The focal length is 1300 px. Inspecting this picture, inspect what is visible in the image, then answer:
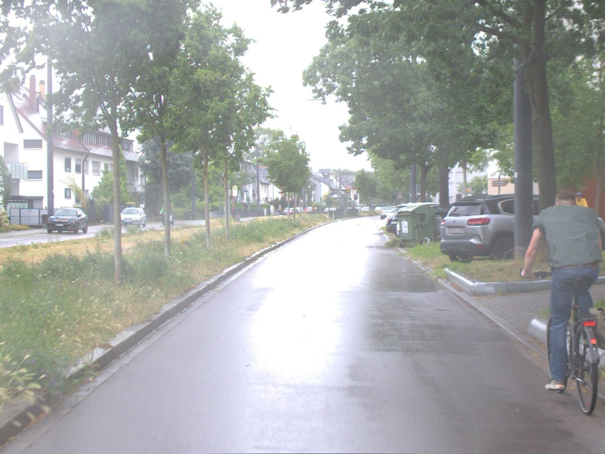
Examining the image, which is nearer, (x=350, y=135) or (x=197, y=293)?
(x=197, y=293)

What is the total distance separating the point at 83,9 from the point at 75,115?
6.16 feet

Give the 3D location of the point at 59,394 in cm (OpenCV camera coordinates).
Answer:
(-179, 122, 955)

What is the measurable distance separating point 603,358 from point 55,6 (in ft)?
36.9

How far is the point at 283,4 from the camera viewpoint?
25.0 metres

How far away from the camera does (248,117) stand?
33521mm

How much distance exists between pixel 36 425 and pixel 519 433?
131 inches

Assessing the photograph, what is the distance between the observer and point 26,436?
8561 mm

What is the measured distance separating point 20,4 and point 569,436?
41.9 ft

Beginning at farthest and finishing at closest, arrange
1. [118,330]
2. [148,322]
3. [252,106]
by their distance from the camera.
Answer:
1. [252,106]
2. [148,322]
3. [118,330]

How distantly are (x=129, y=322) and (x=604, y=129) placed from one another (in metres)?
37.1

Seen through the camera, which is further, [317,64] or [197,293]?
[317,64]

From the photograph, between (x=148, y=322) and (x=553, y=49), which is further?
(x=553, y=49)

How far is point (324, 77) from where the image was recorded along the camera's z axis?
47.5 m

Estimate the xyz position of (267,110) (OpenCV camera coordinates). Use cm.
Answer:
(-103, -345, 3876)

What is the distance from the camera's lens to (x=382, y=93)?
44342mm

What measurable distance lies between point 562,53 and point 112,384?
15.1 m

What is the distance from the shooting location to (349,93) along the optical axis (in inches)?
1766

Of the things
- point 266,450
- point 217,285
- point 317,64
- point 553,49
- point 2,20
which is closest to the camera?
point 266,450

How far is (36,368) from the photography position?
31.9 feet

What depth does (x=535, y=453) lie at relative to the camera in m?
8.33

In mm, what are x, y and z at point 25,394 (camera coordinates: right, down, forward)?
(-1924, 1155, 9015)

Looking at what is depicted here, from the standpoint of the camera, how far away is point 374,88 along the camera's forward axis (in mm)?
44214
